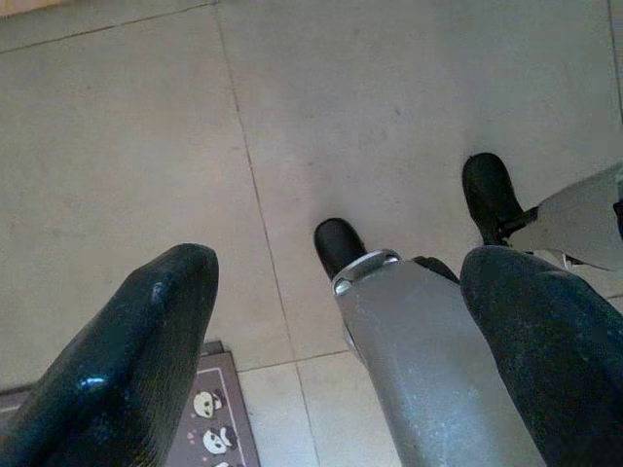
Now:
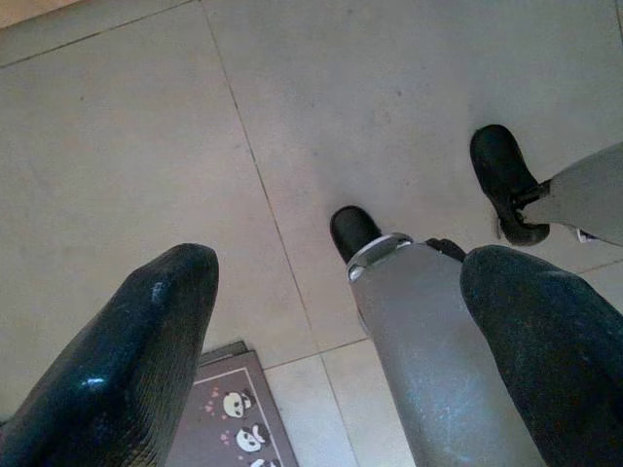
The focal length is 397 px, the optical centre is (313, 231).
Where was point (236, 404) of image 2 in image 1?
[206, 404]
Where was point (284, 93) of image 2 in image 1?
[286, 102]
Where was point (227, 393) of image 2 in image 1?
[198, 392]
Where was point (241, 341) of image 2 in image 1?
[219, 342]
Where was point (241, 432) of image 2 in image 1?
[209, 433]
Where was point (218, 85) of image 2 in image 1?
[222, 87]
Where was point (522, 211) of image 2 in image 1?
[508, 239]
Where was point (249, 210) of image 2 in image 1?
[240, 212]
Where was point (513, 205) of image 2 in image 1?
[499, 233]
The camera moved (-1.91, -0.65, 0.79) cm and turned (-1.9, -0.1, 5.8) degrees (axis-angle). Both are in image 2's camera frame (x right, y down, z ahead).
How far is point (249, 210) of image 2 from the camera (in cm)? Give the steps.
In image 1: (240, 212)
Lens distortion: small
Corrected for the turn = (240, 212) rotated by (1.9, 0.1, -5.8) degrees = (238, 206)
Parallax in x = 238 - 249 = -11 px
Pixels from centre = 238 - 313 = -75 px
Depth = (focal length × move right - pixels from centre × move ahead) / parallax = (397 × (-1.91) - (-75) × 0.79) / (-11) = (-758.27 - (-59.25)) / (-11) = -699.02 / (-11) = 63.5 cm
